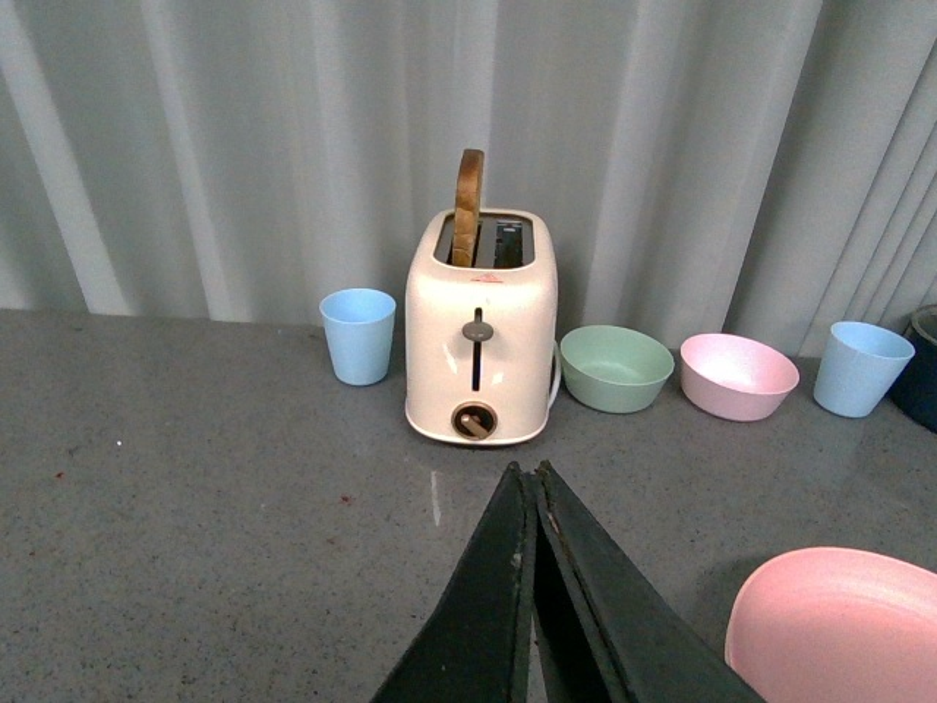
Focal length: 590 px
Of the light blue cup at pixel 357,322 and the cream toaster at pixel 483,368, the cream toaster is taller.
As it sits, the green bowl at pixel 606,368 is 4.5 cm tall.
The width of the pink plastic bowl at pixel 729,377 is 11.7 cm.
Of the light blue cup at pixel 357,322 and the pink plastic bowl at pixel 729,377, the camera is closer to the light blue cup.
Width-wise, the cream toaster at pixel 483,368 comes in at 12.5 cm.
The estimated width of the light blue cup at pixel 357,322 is 6.5 cm.
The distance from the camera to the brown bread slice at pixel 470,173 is 48.8 cm.
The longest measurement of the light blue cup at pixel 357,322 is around 10.6 cm.
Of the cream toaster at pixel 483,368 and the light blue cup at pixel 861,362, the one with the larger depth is the light blue cup.
